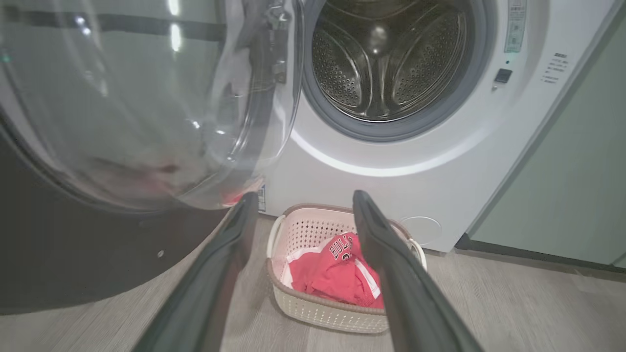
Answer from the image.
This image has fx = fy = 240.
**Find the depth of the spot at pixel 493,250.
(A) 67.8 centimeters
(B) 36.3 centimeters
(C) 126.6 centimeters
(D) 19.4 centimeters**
A

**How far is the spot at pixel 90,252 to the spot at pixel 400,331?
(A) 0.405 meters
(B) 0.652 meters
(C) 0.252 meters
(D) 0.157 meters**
C

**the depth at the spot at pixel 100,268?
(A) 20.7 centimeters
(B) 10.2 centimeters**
A

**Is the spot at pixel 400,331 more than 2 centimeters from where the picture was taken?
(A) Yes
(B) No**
A

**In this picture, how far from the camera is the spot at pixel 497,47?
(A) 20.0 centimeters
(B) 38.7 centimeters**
B

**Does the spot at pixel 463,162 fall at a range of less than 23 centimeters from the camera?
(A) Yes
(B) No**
B

